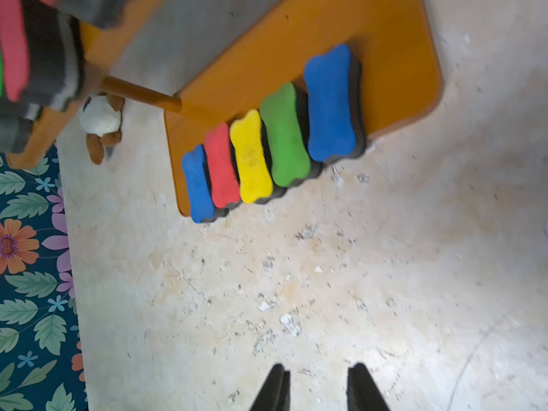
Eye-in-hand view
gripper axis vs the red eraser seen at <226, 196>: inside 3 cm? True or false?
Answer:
false
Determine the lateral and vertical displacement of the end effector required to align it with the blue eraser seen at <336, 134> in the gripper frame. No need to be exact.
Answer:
right: 2 cm, up: 6 cm
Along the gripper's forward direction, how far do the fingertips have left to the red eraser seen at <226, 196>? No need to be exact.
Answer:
16 cm
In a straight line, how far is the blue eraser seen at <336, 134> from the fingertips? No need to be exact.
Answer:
14 cm
